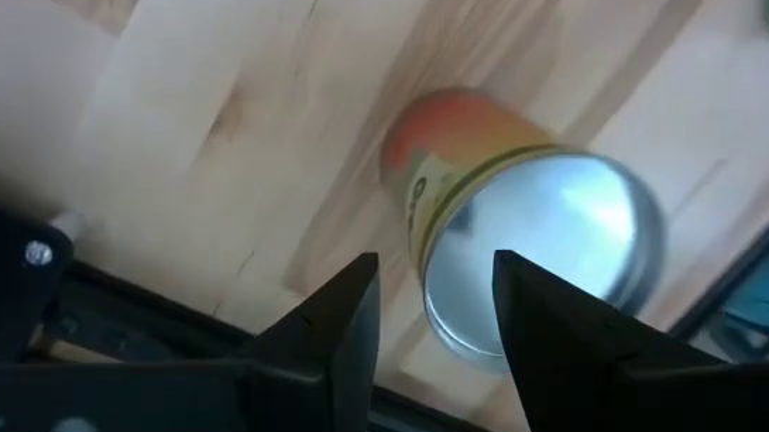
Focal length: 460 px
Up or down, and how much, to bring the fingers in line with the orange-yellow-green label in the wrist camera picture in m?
0.023 metres up.

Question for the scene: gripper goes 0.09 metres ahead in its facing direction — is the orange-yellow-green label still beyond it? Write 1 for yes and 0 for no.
0

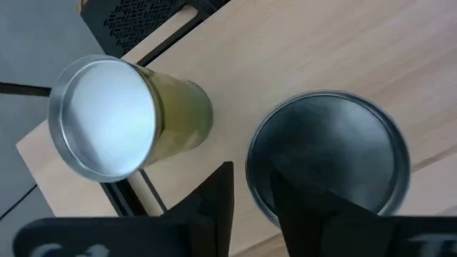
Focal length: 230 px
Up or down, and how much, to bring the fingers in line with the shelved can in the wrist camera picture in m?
0.023 metres up.

